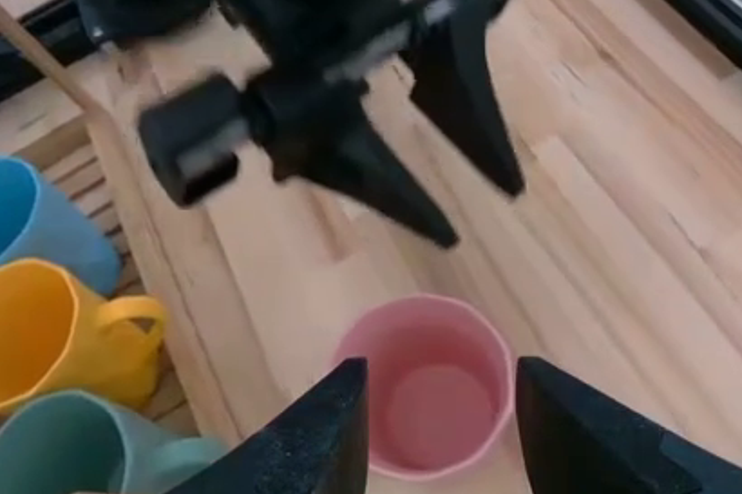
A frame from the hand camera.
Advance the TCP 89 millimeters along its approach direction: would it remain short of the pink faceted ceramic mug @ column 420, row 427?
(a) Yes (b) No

a

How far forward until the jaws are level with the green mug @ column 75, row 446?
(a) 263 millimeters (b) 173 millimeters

b

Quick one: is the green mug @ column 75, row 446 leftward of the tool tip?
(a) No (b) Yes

b

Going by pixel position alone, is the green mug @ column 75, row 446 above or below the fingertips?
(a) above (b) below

b

